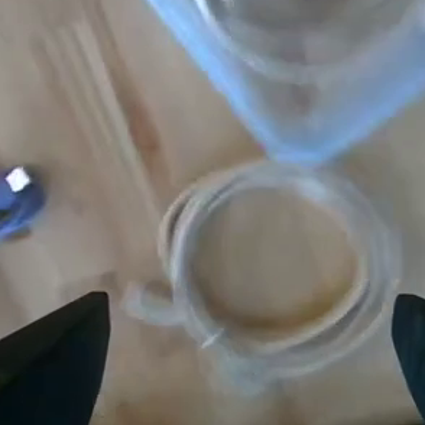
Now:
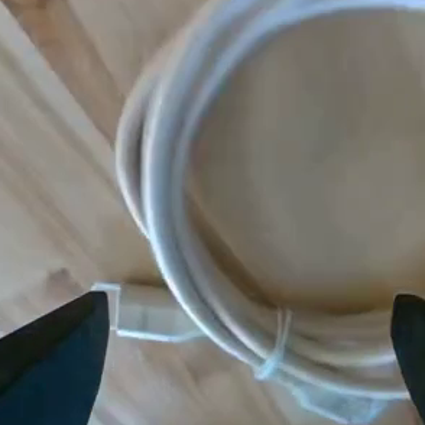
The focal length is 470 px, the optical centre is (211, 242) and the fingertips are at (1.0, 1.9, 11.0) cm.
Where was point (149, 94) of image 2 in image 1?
[189, 196]
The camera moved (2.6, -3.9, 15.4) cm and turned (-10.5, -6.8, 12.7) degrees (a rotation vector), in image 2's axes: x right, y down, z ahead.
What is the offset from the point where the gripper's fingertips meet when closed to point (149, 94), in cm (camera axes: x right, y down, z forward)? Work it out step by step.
In image 1: (189, 196)
Lens distortion: small
Without the rotation = (189, 196) rotated by (10.5, 6.8, -12.7) degrees = (225, 107)
Disparity in x = 225 - 149 = 76 px
Pixels from centre = 225 - 211 = 14 px
Depth = (focal length · move right - pixels from centre · move ahead) / disparity = (470 · 2.6 - 14 · 15.4) / 76 = (1222 - 215.6) / 76 = 1006.4 / 76 = 13.2 cm
Right of the camera = (x - centre x) · depth / focal length = (149 - 211) · 13.2 / 470 = -1.7 cm
Down from the camera = (y - centre y) · depth / focal length = (94 - 242) · 13.2 / 470 = -4.2 cm
From the fingertips = (right, down, depth) - fingertips = (-1.7, -4.2, 13.2) - (1.0, 1.9, 11.0) = (-2.7, -6.1, 2.2) cm
If I closed now, would that point be between the fingertips? no
